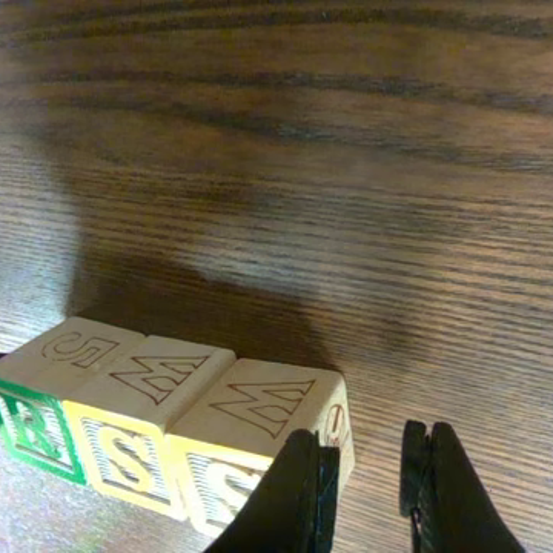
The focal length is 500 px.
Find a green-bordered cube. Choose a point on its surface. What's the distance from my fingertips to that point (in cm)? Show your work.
Where the fingertips would meet: at (337, 457), depth ≈ 9.5 cm
Green-bordered cube: at (33, 377), depth ≈ 12.5 cm
Forward = object depth - fingertip depth = 12.5 - 9.5 = 3.0 cm
Right of the fingertips ≈ -7.7 cm
Down from the fingertips ≈ -0.9 cm
Straight-line distance = √(forward² + right² + down²) = √(3.0² + (-7.7)² + (-0.9)²) = 8.3 cm
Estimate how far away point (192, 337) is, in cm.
13.6
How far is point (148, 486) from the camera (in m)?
0.118
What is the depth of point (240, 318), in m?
0.126
